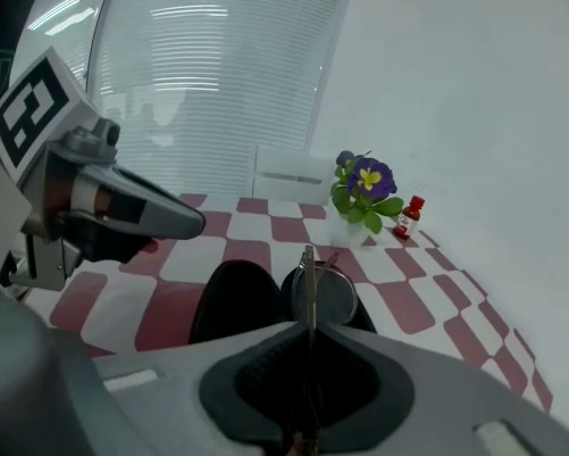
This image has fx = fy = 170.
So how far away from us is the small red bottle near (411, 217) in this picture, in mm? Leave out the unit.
321
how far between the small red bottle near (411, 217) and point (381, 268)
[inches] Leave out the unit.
6.9
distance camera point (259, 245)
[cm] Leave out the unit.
25.9
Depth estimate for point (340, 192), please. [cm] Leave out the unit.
22.6
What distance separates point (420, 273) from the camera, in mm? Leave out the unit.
242
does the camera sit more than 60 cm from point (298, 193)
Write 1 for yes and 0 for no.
1
